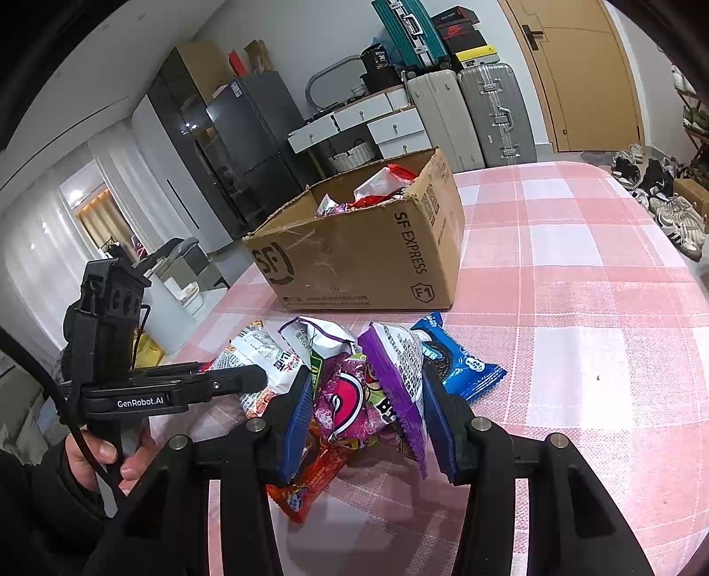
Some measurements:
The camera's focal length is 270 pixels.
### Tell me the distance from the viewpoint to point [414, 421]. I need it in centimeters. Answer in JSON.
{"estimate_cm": 10.7}

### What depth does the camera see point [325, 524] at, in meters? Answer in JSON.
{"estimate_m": 0.136}

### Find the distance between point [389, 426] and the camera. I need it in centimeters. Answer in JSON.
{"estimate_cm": 10.8}

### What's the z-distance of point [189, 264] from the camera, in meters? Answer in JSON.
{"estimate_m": 1.672}

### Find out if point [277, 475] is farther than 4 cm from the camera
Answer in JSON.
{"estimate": true}

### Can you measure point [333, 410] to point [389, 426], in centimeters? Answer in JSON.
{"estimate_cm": 2.5}

